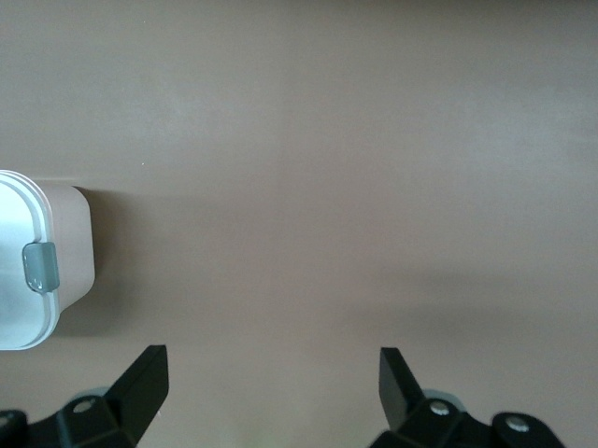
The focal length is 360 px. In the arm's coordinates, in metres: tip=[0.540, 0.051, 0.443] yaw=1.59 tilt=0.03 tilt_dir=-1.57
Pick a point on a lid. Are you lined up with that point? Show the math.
Lid: at (30, 310)
Spot straight below the gripper: (299, 230)
Error right in the image ≈ -0.340 m
Error up in the image ≈ -0.078 m
Image right, in the arm's axes = (cos(yaw), sin(yaw)) = (cos(1.59), sin(1.59)) = (-0.019, 1.000)
Image up, in the arm's axes = (-sin(yaw), cos(yaw)) = (-1.000, -0.019)
Move = error right × image right + error up × image up = -0.340 × (-0.019, 1.000) + (-0.078) × (-1.000, -0.019) = (0.084, -0.339) m
Goal = tip + move = (0.540, 0.051) + (0.084, -0.339) = (0.624, -0.288) m
Distance to move = √(0.084² + (-0.339)²) = 0.349 m
Lined up (within 0.02 m)? 0.349 ≥ 0.02, so no
